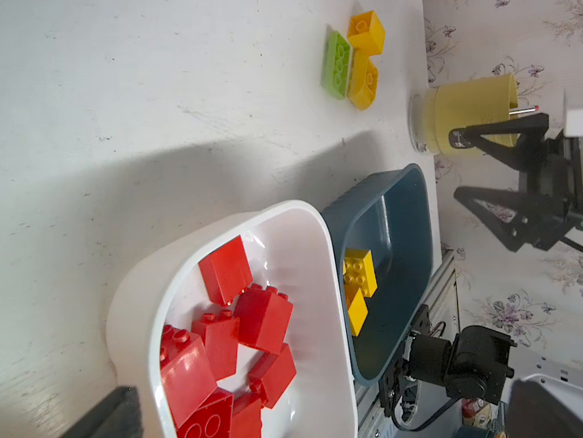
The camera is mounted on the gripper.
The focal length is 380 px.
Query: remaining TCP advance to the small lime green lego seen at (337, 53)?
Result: 15 in
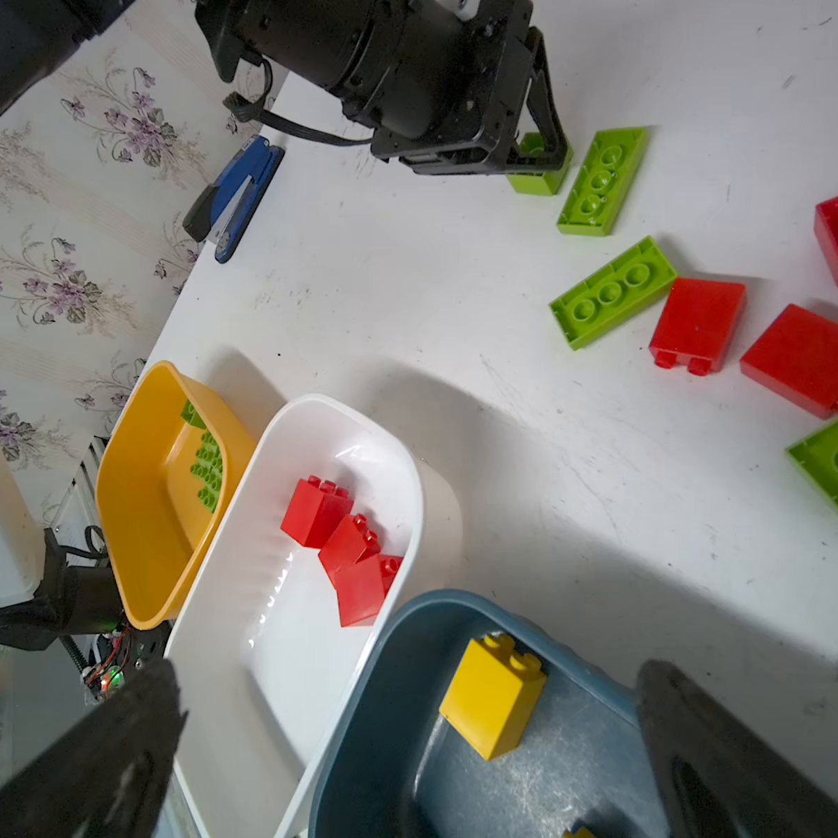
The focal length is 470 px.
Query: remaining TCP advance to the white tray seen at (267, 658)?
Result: 8 in
